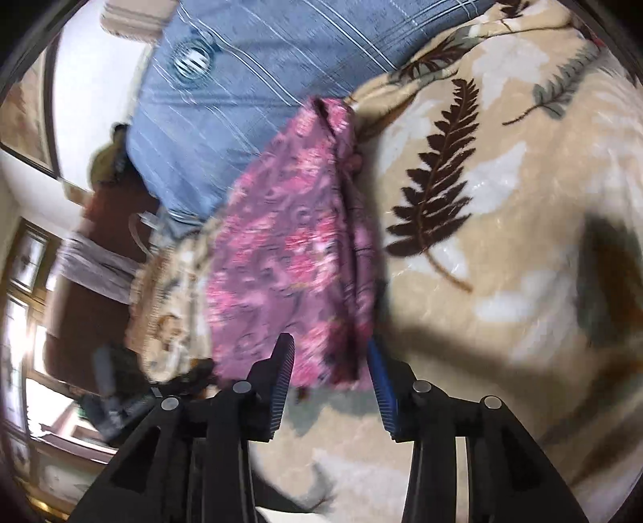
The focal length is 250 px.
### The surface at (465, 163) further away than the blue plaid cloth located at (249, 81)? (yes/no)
No

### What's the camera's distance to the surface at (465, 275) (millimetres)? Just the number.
115

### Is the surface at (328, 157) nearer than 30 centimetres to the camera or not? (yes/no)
Yes

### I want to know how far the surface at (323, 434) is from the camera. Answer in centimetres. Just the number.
16.1

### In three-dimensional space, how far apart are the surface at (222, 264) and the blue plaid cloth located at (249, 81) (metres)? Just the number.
0.319

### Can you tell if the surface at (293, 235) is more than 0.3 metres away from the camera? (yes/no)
No

